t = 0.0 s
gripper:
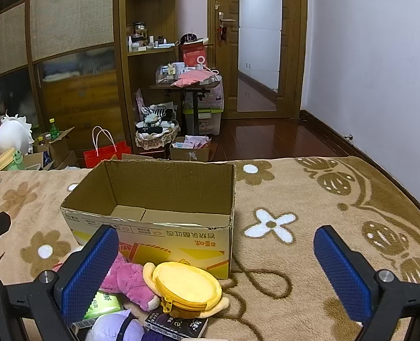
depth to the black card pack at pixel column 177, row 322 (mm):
225
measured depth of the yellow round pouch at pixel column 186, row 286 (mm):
244
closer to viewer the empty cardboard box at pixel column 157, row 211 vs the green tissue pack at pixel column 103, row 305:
green tissue pack
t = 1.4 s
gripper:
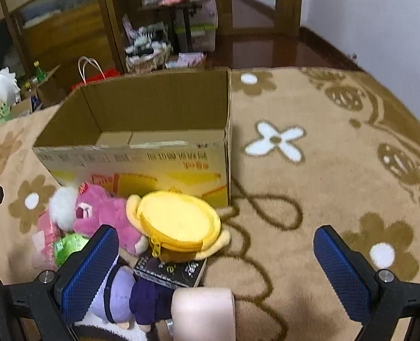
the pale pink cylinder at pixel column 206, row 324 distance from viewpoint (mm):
156
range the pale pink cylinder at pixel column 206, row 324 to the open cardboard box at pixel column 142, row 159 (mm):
159
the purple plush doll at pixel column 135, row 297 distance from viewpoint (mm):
195
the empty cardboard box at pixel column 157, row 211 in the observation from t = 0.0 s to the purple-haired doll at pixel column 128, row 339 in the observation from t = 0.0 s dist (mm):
261
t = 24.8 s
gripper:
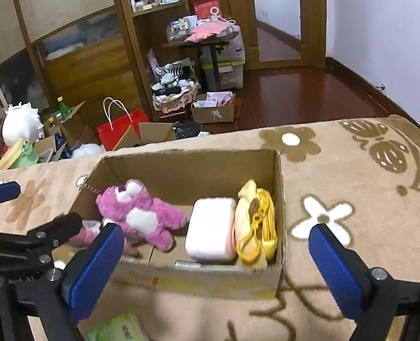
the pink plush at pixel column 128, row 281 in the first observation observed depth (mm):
247
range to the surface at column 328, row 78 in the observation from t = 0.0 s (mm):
1655
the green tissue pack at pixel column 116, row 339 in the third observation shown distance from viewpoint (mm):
196
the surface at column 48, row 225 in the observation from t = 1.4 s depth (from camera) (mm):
255
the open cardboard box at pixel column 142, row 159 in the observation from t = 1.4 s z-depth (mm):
217
